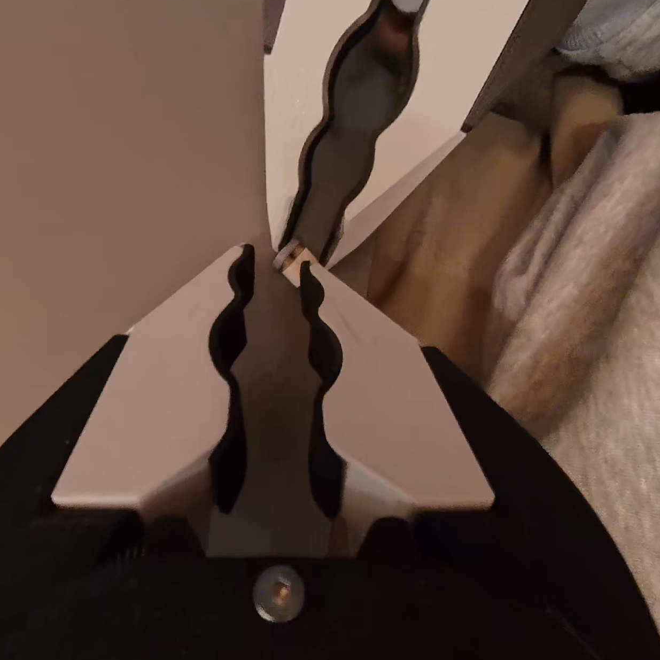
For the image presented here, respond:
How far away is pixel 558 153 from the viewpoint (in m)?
0.255

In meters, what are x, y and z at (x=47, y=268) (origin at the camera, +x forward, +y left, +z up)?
(0.129, 0.092, 0.020)

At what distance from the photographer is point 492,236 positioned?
9.53 inches

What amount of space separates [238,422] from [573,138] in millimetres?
267

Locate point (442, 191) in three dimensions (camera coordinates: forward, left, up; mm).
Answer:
(236, -60, 76)

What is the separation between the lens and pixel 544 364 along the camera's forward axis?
6.77 inches

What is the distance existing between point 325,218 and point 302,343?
0.054 meters

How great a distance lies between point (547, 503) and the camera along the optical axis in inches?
2.75

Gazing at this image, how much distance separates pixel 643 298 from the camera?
0.143m

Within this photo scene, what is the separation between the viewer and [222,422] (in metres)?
0.076

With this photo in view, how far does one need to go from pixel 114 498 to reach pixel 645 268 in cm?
16.5

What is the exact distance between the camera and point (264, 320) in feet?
0.513

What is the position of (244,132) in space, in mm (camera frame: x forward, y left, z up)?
(169, 36, 82)

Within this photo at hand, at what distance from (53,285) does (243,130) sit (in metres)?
0.095

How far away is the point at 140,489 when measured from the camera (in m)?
0.064

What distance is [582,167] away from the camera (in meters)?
0.213
